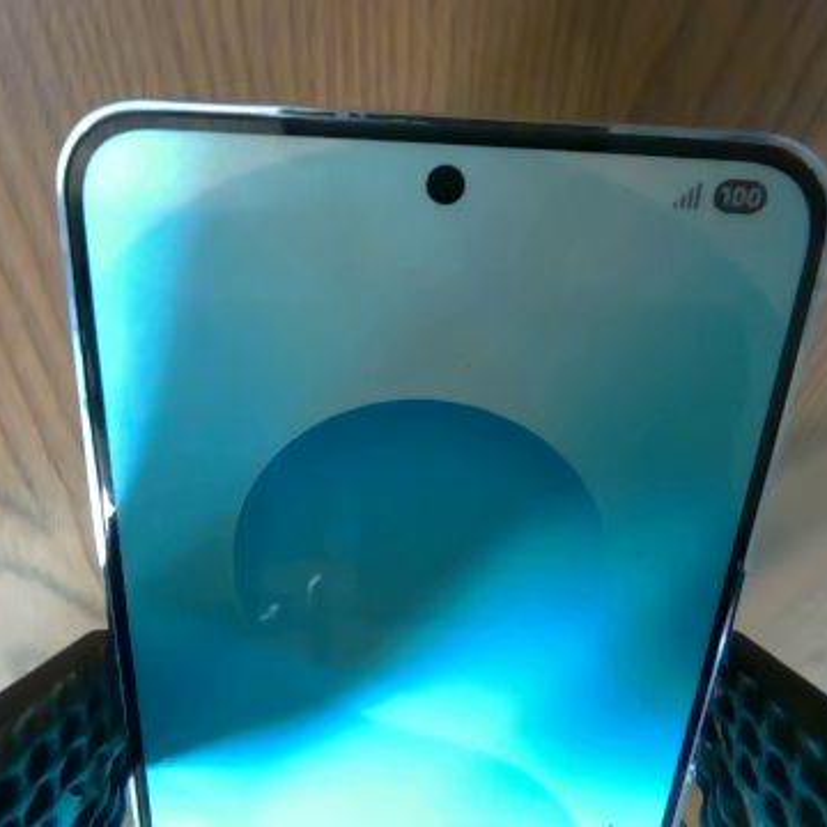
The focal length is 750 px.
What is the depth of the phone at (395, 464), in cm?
7.9
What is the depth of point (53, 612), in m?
0.30
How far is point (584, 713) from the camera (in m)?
0.09
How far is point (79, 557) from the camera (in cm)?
27.9
